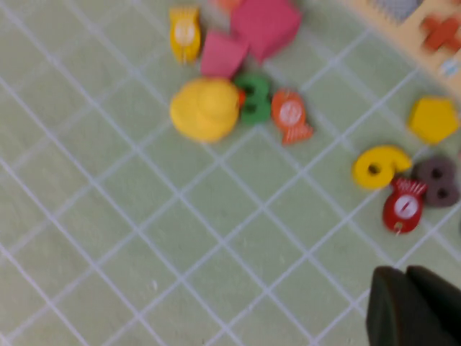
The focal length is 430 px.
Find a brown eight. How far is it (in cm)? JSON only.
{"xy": [436, 180], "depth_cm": 32.3}
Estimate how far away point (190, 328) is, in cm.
32.0
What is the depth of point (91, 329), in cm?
31.9
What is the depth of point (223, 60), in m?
0.323
